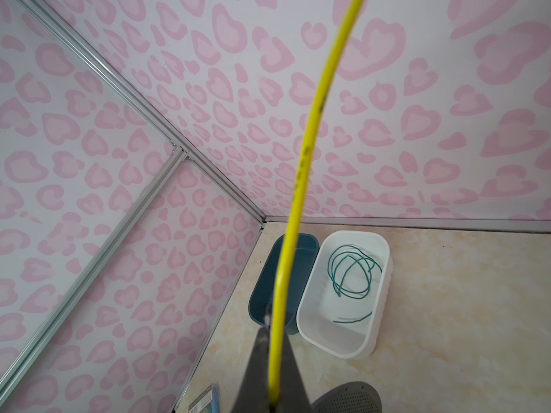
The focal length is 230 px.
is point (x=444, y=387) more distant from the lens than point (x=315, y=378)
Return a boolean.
false

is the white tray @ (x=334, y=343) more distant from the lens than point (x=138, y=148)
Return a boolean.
false

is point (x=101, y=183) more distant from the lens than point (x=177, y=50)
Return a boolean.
true

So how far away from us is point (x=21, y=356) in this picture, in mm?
497 mm

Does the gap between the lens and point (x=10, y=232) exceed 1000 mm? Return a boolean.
false

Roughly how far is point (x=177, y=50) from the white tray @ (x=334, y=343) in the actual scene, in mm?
665 mm

